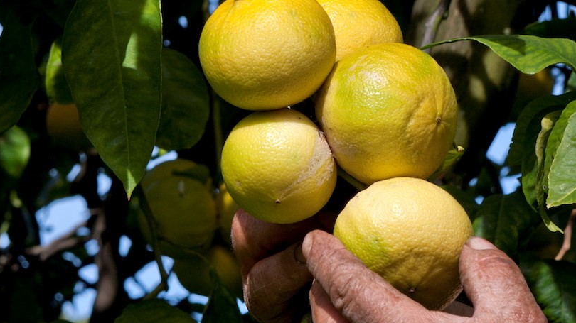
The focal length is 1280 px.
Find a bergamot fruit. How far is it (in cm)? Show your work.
Position in the image: (387, 113)
Edges: (335, 67), (444, 157)
Size in pixels = √((444 - 335)² + (157 - 67)²) = 141 px
Real size ≈ 7.6 cm
Distance = focal length × real size / size in pixels = 1280 × 7.6 / 141 = 69.0 cm
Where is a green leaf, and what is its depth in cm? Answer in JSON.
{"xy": [118, 64], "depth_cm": 73.1}
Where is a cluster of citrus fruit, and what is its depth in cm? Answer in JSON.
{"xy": [339, 126], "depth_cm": 68.6}
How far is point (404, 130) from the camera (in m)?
0.680
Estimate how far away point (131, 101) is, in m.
0.728
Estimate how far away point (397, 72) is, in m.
0.682
